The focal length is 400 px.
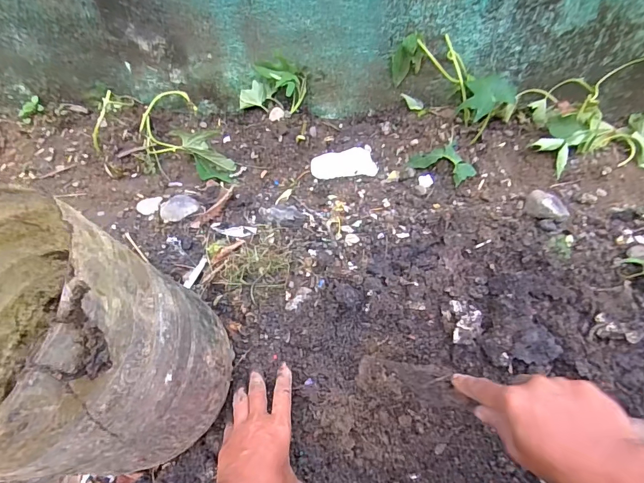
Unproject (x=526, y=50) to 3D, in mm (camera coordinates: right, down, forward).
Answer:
(342, -319, 671)

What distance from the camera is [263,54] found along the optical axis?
0.693m

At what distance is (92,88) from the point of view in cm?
75.9

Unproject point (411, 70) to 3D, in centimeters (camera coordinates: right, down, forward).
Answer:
(15.5, -29.7, 70.0)

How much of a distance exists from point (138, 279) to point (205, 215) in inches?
13.13

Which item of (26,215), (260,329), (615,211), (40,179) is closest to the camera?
(26,215)

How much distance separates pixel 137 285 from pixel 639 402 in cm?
54.1

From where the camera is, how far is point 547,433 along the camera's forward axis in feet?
0.986

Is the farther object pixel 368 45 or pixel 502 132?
pixel 502 132

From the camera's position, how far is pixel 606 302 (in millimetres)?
537

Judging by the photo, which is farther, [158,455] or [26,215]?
[158,455]

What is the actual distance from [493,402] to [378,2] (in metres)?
0.581

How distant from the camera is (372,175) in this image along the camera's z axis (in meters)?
0.701

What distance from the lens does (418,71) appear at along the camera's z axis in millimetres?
700

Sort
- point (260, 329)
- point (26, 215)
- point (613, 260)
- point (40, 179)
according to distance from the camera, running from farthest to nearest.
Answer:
point (40, 179) → point (613, 260) → point (260, 329) → point (26, 215)

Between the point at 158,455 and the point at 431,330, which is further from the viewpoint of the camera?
the point at 431,330

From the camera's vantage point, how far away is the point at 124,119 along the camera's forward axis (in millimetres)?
737

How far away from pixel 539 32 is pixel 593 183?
0.877ft

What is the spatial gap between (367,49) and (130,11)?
39.0 cm

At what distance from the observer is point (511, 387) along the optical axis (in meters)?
0.327

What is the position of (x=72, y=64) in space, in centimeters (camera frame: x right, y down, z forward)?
(-45.4, -32.3, 73.3)

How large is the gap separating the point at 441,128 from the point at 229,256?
0.426 m

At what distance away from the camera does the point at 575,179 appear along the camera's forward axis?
0.695 meters
